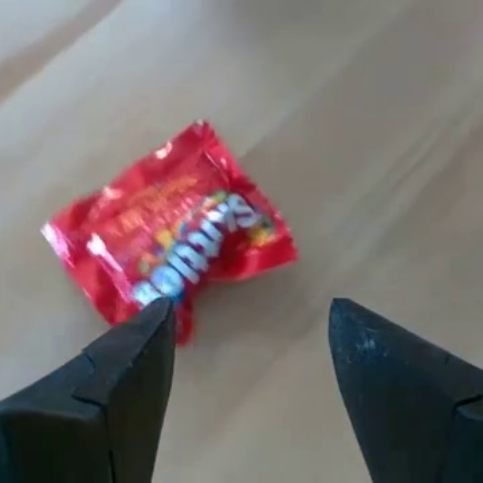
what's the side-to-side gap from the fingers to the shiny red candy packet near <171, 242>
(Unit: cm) left 2.7 centimetres
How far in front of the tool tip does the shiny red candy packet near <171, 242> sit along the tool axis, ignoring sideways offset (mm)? 52 millimetres
